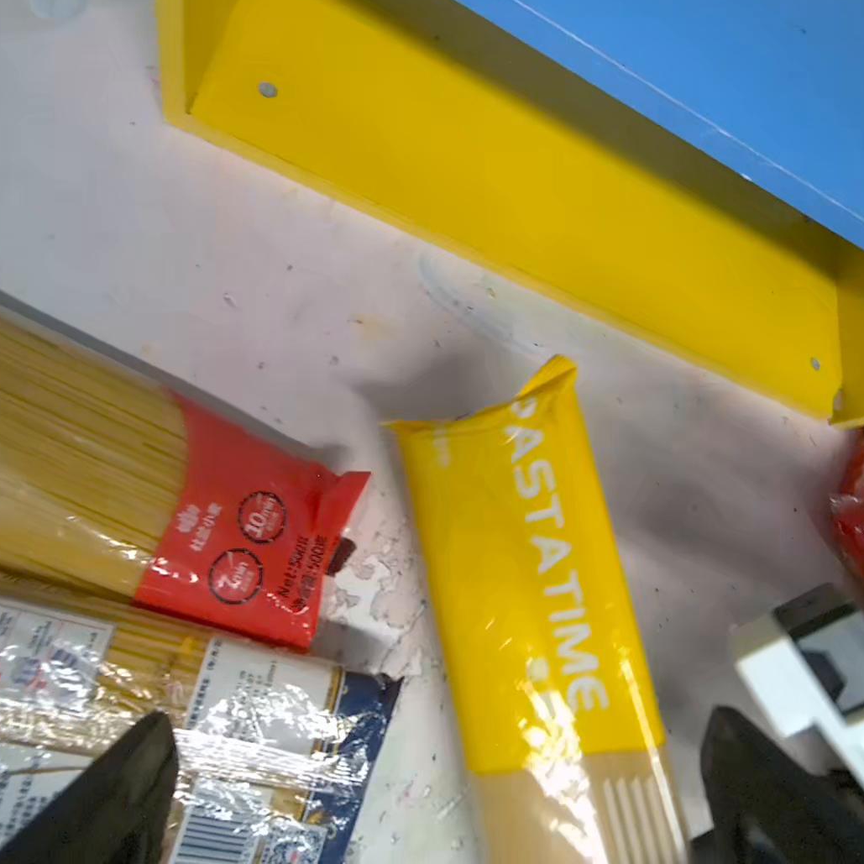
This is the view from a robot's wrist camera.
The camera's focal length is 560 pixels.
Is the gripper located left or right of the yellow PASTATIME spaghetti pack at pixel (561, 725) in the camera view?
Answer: left
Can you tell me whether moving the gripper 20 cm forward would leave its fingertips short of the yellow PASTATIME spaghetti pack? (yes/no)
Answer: no
